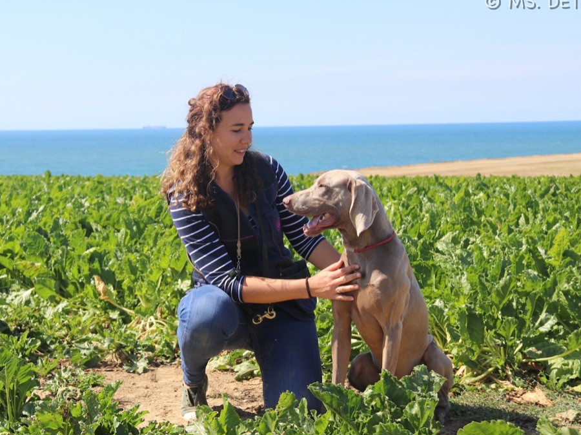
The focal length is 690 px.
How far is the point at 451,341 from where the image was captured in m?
5.38

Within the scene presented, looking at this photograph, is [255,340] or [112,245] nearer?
[255,340]

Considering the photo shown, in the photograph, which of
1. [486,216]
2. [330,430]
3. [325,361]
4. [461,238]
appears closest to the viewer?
[330,430]

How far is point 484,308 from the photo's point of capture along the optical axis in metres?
5.13

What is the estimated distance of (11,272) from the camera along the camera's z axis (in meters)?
7.33

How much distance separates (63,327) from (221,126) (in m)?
3.20

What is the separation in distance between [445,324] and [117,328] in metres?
2.91

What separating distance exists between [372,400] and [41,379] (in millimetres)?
3073

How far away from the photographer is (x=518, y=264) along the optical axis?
545 centimetres

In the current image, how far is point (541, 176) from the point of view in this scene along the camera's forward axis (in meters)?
15.4

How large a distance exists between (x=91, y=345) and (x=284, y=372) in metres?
2.20

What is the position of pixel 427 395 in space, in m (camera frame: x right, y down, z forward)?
(0.64, 0.83, 3.22)

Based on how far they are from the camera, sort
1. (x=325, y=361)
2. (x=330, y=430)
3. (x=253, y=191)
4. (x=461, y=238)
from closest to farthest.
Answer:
1. (x=330, y=430)
2. (x=253, y=191)
3. (x=325, y=361)
4. (x=461, y=238)

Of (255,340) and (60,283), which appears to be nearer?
(255,340)

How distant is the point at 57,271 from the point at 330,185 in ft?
15.2

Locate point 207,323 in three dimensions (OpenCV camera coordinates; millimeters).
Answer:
(-510, 651, 4228)

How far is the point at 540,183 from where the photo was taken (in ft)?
42.3

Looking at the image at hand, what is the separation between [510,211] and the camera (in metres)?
9.33

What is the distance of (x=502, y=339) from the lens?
509 centimetres

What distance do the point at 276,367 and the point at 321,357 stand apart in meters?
0.88

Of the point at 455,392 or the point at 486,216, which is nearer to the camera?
the point at 455,392

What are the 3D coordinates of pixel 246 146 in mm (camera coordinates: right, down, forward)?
(-282, -452, 4386)

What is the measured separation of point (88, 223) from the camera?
9471 millimetres
